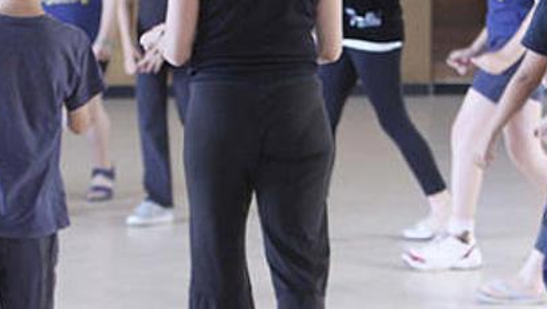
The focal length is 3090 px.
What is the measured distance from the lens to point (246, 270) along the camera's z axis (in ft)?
21.8

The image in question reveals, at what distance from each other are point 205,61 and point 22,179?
17.7 inches

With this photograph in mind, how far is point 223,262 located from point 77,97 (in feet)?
1.53

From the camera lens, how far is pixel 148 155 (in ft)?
35.8

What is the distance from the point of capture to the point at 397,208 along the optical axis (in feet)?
37.4

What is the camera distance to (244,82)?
6.35 m

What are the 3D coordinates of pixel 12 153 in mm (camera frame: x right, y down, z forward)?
(-537, -1, 6360)

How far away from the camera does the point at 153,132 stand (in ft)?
35.7

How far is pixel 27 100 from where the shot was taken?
21.0ft

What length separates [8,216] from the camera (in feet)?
20.8

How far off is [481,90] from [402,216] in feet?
6.04

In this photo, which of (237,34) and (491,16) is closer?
(237,34)

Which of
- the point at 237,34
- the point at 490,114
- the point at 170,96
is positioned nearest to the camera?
the point at 237,34

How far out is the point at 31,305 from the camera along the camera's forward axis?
6.45m

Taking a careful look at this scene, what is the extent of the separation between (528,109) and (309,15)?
10.3ft

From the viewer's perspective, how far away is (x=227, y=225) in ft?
21.4

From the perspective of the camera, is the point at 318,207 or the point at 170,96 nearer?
the point at 318,207

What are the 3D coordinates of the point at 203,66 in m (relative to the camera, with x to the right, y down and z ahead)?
(-0.15, -0.18, 6.40)

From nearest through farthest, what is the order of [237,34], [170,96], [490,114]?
[237,34]
[490,114]
[170,96]

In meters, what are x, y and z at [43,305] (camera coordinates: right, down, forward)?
(-0.48, 0.32, 6.49)

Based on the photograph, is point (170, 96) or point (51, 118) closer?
point (51, 118)

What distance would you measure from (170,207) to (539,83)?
3.95 metres

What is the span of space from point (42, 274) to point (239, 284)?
1.41 ft
